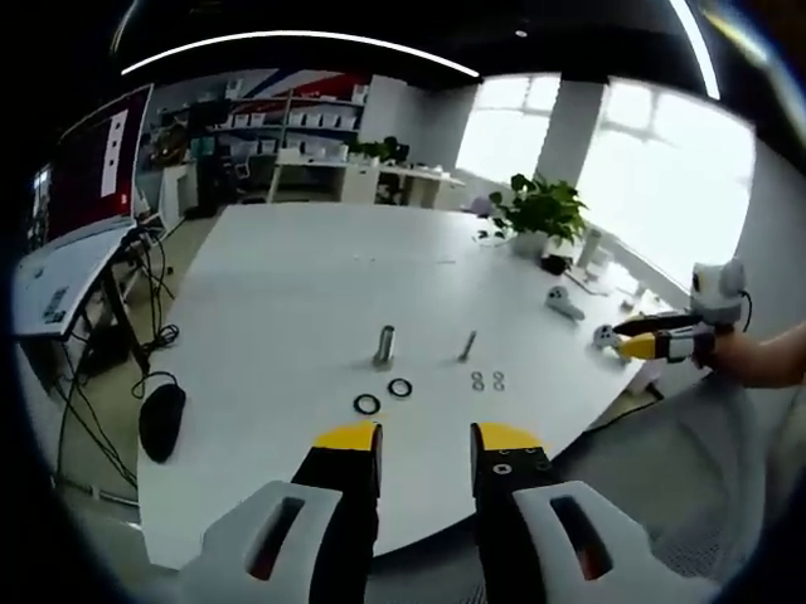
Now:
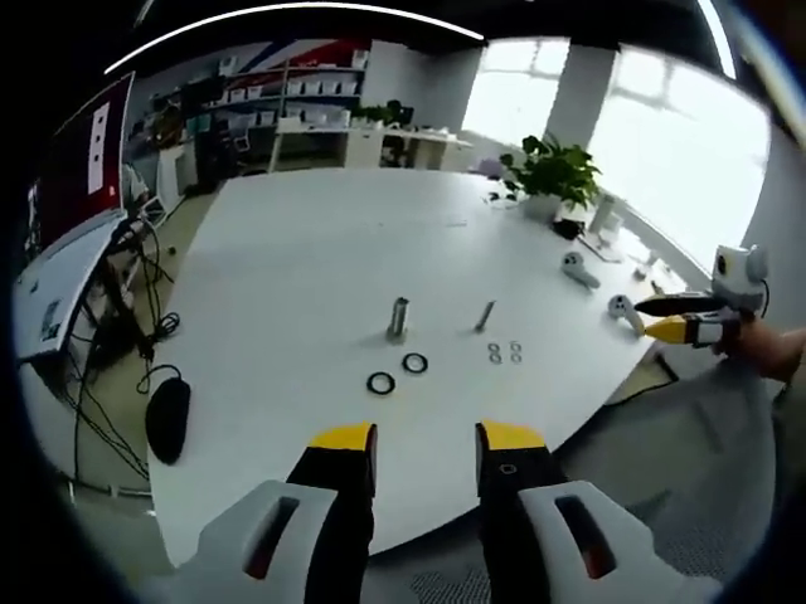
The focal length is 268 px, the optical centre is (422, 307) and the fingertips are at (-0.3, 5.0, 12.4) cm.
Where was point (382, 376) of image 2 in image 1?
[368, 398]
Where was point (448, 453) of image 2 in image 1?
[432, 472]
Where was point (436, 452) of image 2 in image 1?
[420, 470]
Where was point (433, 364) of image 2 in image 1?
[418, 389]
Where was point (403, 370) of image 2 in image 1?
[389, 394]
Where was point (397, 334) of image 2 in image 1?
[383, 360]
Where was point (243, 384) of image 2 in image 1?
[236, 397]
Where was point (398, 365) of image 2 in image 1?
[384, 389]
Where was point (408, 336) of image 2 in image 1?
[394, 363]
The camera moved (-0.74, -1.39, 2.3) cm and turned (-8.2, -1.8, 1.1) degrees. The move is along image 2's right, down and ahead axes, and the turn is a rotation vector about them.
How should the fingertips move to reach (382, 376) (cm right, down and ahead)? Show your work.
Match in image 1: (368, 398)
Lens distortion: too large to triangulate
Depth by eye ≈ 32.1 cm
Right of the camera ≈ -5.0 cm
Down from the camera ≈ 8.6 cm
From the fingertips = (right, down, depth) - fingertips = (-5.0, 8.6, 32.1) - (-0.3, 5.0, 12.4) = (-4.7, 3.6, 19.7) cm
Would closing now pinch that exact spot? no
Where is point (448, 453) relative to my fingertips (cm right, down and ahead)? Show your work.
Match in image 1: (432, 472)
Lens distortion: too large to triangulate
Depth by eye ≈ 26.2 cm
Right of the camera ≈ 2.9 cm
Down from the camera ≈ 16.1 cm
From the fingertips = (right, down, depth) - fingertips = (2.9, 16.1, 26.2) - (-0.3, 5.0, 12.4) = (3.2, 11.1, 13.8) cm
Would closing now pinch that exact spot? no
